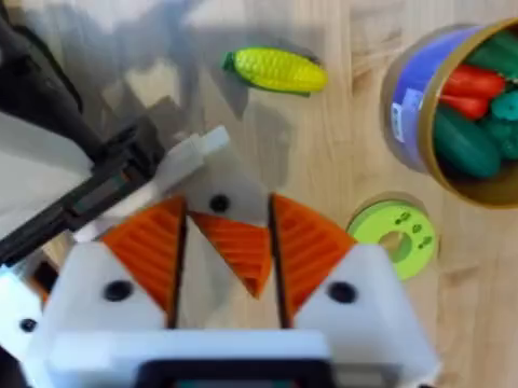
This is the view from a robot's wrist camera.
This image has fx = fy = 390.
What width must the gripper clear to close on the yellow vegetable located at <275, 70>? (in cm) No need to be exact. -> Best guess: 3 cm.
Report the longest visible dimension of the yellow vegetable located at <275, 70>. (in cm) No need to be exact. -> It measures roughly 9 cm.
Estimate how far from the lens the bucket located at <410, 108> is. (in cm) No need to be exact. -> About 30 cm.
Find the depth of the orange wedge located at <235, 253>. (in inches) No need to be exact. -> I'd estimate 8 in.
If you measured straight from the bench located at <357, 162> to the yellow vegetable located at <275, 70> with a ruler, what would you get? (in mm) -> 130 mm
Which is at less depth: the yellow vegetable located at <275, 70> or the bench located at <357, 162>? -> I'd say the yellow vegetable.
